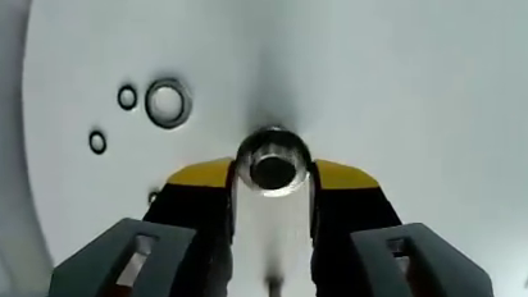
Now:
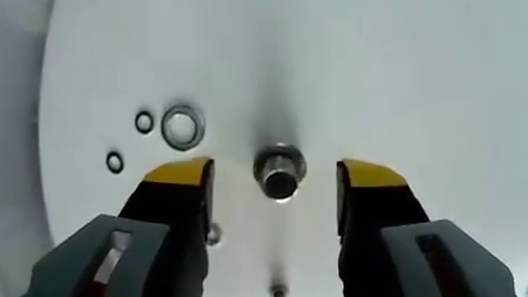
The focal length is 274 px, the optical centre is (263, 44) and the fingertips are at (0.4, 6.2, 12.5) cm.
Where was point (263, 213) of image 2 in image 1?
[254, 202]
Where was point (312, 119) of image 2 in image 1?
[308, 102]
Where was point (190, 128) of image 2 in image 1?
[176, 103]
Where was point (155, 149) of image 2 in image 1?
[140, 127]
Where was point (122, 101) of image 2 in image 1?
[105, 76]
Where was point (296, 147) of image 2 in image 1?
[293, 133]
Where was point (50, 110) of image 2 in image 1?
[34, 87]
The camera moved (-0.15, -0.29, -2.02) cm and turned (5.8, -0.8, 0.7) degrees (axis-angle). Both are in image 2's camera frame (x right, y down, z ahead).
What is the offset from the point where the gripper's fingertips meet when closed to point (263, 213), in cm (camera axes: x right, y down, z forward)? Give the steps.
In image 1: (254, 202)
Lens distortion: too large to triangulate
Estimated depth: about 17.0 cm
Right of the camera: about 0.0 cm
Down from the camera: about 12.2 cm
Offset = (right, down, depth) - fingertips = (0.0, 12.2, 17.0) - (0.4, 6.2, 12.5) = (-0.4, 6.0, 4.5) cm
Between the fingers? no
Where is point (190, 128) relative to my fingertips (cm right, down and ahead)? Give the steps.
In image 1: (176, 103)
Lens distortion: small
Without the rotation = (176, 103) rotated by (-5.8, 0.8, -0.7) degrees = (179, 134)
Disparity in x = 179 - 190 = -11 px
Pixels from centre = 179 - 263 = -84 px
Depth = (focal length * move right - pixels from centre * move ahead) / disparity = (274 * (-0.15) - (-84) * (-2.02)) / (-11) = (-41.1 - 169.68) / (-11) = -210.78 / (-11) = 19.2 cm
Right of the camera: about -5.4 cm
Down from the camera: about 6.2 cm
Offset = (right, down, depth) - fingertips = (-5.4, 6.2, 19.2) - (0.4, 6.2, 12.5) = (-5.8, 0.0, 6.7) cm
Between the fingers? no
